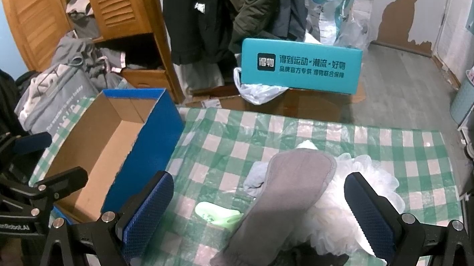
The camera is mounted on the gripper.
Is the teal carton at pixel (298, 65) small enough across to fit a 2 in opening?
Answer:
no
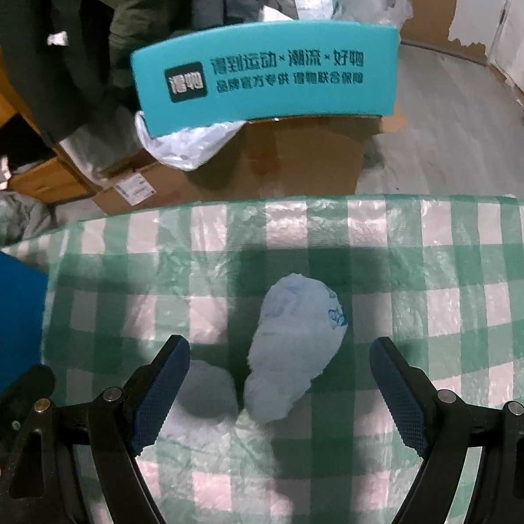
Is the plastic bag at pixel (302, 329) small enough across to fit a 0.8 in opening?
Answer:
no
